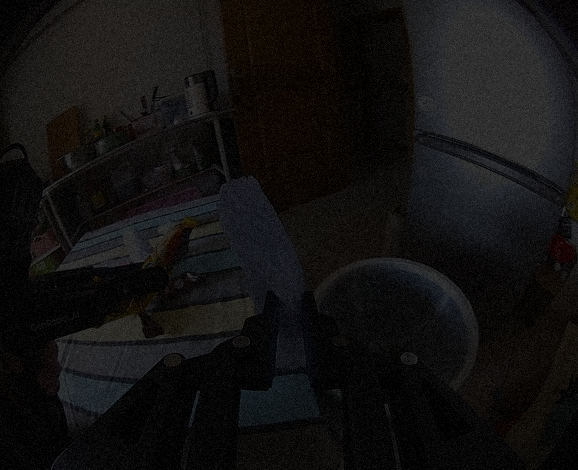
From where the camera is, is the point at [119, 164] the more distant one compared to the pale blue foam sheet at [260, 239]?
yep

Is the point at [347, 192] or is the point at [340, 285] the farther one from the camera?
the point at [347, 192]

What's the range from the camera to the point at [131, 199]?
approximately 1.102 m

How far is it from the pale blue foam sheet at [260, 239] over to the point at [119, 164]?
approximately 1.506 m

